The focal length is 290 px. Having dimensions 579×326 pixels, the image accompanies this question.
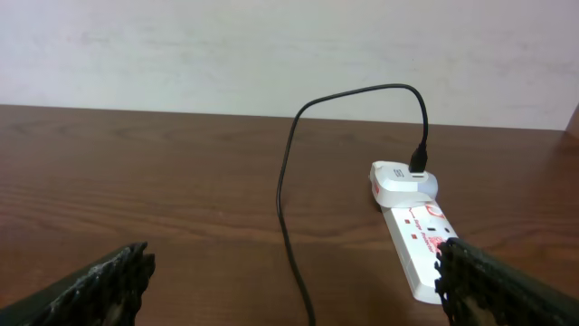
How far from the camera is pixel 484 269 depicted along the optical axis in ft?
0.243

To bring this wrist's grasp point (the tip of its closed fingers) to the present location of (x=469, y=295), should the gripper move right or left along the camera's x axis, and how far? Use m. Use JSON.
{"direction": "right", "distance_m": 0.050}

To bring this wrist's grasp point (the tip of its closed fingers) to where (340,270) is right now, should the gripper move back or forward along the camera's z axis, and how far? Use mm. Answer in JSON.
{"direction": "forward", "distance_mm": 195}

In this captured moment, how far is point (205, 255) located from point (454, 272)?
26.4cm

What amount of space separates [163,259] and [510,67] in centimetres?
65.9

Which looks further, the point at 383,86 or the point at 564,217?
the point at 383,86

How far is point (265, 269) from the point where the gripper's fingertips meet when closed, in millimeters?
210

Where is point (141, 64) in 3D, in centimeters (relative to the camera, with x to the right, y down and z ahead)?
(-28.8, -19.2, 57.9)

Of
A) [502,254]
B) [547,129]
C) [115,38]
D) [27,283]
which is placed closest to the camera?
[27,283]

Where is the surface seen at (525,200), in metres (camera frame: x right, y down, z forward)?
(0.313, 0.051, 0.382)

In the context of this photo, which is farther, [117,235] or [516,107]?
[516,107]

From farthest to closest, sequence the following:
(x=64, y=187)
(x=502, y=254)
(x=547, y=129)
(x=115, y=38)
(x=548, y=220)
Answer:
1. (x=547, y=129)
2. (x=115, y=38)
3. (x=64, y=187)
4. (x=548, y=220)
5. (x=502, y=254)

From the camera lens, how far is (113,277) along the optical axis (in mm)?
73

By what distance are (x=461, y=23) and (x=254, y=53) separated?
375 mm

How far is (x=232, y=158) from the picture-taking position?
47.6 cm

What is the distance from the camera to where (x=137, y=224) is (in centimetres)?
34.5

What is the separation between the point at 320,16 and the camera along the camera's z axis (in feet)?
1.707

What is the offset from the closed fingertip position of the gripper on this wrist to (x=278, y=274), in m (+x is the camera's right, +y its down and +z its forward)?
(-0.008, 0.075, 0.190)

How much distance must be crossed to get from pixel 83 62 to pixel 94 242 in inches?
17.15

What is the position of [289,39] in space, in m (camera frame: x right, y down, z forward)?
(0.006, -0.226, 0.542)

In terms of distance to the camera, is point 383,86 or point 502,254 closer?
point 502,254

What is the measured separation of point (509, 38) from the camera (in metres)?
0.520

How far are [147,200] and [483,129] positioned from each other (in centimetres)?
61.4

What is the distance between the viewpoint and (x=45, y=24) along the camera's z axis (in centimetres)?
55.1

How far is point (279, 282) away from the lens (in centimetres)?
27.8

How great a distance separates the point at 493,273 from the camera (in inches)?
2.79

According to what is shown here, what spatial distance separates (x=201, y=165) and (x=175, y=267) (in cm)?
19.4
